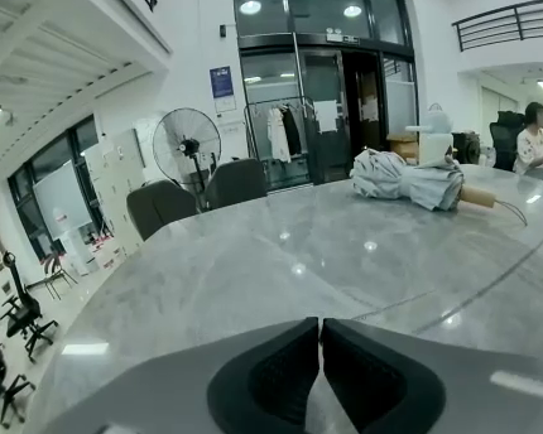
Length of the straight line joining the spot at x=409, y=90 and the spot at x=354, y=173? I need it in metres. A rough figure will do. about 4.42 metres
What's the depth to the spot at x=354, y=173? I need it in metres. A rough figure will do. about 0.36 metres
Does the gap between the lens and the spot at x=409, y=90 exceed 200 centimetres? yes
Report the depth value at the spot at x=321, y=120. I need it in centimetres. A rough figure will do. about 303 centimetres
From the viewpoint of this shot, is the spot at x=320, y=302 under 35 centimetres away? yes
